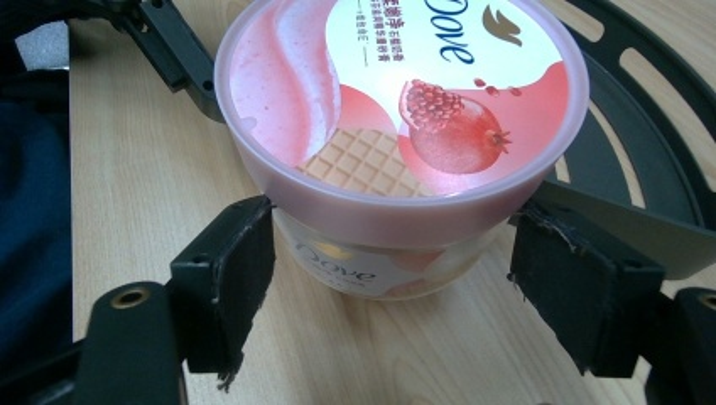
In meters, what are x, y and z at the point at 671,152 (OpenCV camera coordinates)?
(0.189, -0.030, 0.219)

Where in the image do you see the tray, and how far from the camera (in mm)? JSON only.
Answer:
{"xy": [640, 108], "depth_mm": 239}

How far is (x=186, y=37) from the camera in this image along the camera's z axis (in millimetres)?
107

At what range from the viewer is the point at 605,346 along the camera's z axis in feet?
0.221

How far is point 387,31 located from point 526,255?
0.207 feet

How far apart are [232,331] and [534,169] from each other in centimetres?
6.5

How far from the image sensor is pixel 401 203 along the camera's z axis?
0.065 metres

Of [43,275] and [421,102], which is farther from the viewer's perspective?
[43,275]

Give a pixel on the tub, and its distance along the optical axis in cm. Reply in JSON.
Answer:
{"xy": [397, 93], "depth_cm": 8.0}

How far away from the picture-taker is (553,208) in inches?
3.44

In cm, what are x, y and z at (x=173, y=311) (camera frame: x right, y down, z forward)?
(-3.3, 1.9, 6.5)

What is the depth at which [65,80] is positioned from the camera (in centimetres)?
32.2

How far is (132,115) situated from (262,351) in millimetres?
176

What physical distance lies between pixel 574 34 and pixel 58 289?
0.376m

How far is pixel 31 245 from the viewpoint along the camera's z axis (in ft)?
0.654

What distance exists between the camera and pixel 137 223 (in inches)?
7.55

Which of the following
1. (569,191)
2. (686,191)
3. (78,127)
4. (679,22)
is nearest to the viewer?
(569,191)

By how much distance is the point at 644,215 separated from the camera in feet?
0.497

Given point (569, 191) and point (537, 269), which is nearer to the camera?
point (537, 269)
